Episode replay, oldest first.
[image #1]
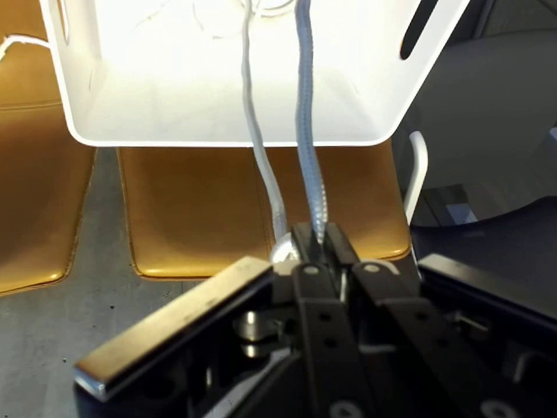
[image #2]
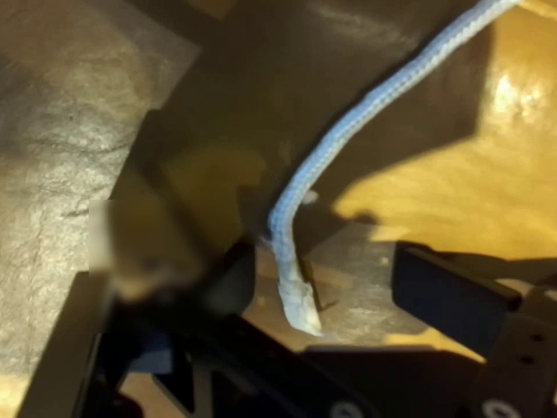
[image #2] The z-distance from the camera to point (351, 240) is 14.7cm.
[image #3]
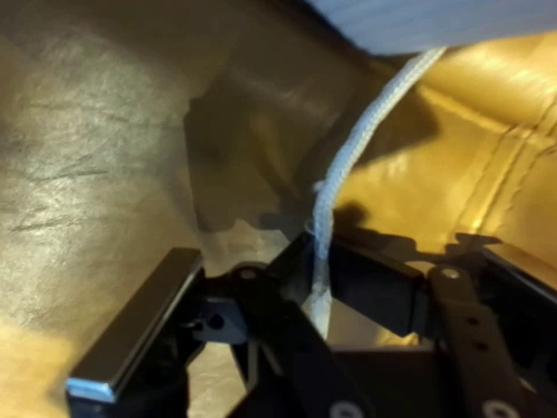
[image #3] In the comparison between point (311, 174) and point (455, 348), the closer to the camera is point (455, 348).
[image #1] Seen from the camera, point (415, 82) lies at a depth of 48.5cm.
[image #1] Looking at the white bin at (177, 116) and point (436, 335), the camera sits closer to point (436, 335).
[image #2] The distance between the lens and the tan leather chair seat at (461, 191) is 14.6cm.
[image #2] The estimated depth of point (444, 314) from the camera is 13.3cm.
